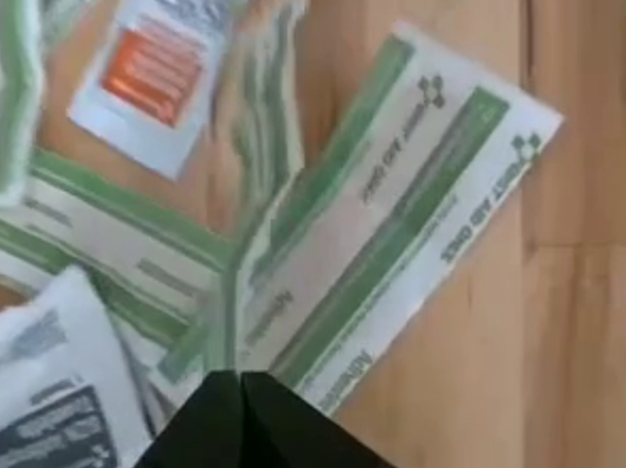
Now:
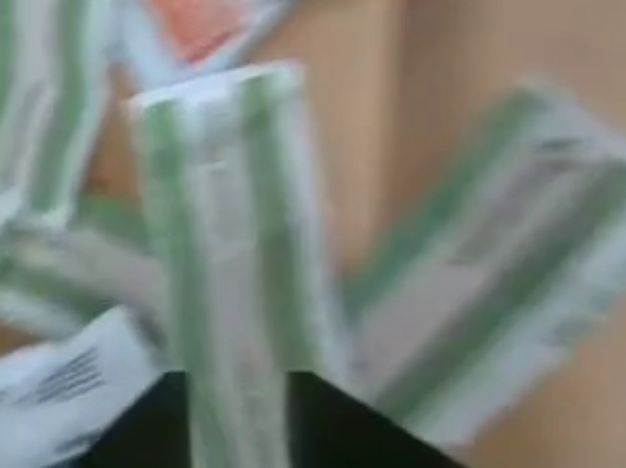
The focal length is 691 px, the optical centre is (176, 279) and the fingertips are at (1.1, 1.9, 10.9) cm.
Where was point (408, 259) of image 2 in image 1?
[320, 200]
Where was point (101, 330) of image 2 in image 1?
[59, 292]
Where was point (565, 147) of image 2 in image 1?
[434, 85]
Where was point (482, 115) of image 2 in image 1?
[368, 64]
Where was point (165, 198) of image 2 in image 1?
[107, 168]
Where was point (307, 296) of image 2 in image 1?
[241, 243]
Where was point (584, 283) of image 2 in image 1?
[463, 202]
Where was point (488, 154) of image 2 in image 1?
[377, 98]
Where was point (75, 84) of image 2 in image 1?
[18, 70]
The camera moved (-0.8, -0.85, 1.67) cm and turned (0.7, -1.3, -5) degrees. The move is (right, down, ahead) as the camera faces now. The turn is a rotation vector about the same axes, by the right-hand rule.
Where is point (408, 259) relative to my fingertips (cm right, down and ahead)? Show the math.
Same point in image 1: (320, 200)
Lens distortion: small
Without the rotation = (320, 200) rotated by (-0.7, 1.3, 5) degrees = (342, 222)
Parallax in x = 342 − 408 = -66 px
Pixels from centre = 342 − 176 = 166 px
Depth = (focal length × move right − pixels from centre × move ahead) ÷ parallax = (691 × (-0.8) − 166 × 1.67) ÷ (-66) = (-552.8 − 277.22) ÷ (-66) = -830.02 ÷ (-66) = 12.6 cm
Right of the camera = (x − centre x) × depth ÷ focal length = (408 − 176) × 12.6 ÷ 691 = 4.2 cm
Down from the camera = (y − centre y) × depth ÷ focal length = (259 − 279) × 12.6 ÷ 691 = -0.4 cm
Offset = (right, down, depth) − fingertips = (4.2, -0.4, 12.6) − (1.1, 1.9, 10.9) = (3.1, -2.3, 1.7) cm
Is that point where the fingertips would close? no
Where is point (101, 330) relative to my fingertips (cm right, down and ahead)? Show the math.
Same point in image 1: (59, 292)
Lens distortion: small
Without the rotation = (59, 292) rotated by (-0.7, 1.3, 5) degrees = (74, 291)
Parallax in y = 291 − 330 = -39 px
Pixels from centre = 291 − 279 = 12 px
Depth = (focal length × move down − pixels from centre × move ahead) ÷ parallax = (691 × (-0.85) − 12 × 1.67) ÷ (-39) = (-587.35 − 20.04) ÷ (-39) = -607.39 ÷ (-39) = 15.6 cm
Right of the camera = (x − centre x) × depth ÷ focal length = (101 − 176) × 15.6 ÷ 691 = -1.7 cm
Down from the camera = (y − centre y) × depth ÷ focal length = (330 − 279) × 15.6 ÷ 691 = 1.2 cm
Offset = (right, down, depth) − fingertips = (-1.7, 1.2, 15.6) − (1.1, 1.9, 10.9) = (-2.8, -0.7, 4.7) cm
Is that point where the fingertips would close? no
